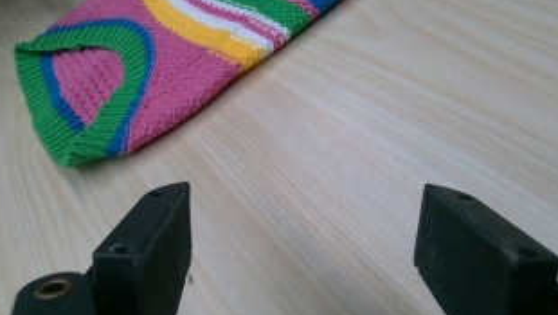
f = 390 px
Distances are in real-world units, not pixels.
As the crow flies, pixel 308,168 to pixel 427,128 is 4.9 cm.
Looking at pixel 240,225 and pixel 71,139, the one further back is pixel 71,139.
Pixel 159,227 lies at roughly 7.6 cm from the camera.
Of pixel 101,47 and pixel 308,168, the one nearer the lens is pixel 308,168.
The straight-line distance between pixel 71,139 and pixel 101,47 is 7.8 cm.
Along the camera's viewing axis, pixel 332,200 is 15.0 cm out.
